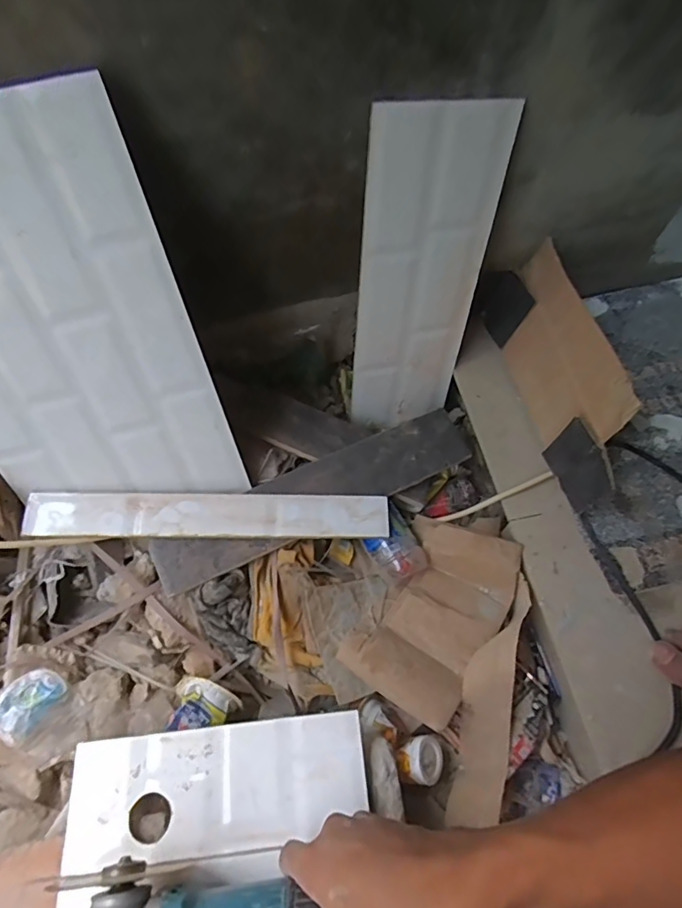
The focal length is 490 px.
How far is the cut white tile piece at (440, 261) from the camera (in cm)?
56.2
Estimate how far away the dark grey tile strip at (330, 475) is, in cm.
58.1
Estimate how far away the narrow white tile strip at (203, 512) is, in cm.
55.3
